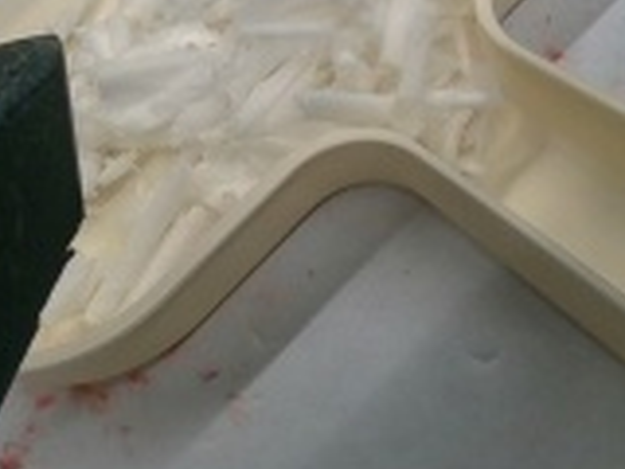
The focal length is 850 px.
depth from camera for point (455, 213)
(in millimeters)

About 139 mm.

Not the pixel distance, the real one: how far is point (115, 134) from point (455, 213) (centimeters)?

About 6.5 cm.

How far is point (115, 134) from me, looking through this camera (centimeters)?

About 15.9 cm.

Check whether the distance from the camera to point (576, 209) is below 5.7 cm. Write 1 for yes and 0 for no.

0

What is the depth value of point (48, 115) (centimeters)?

About 9.6 cm.

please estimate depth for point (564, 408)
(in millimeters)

About 128 mm.

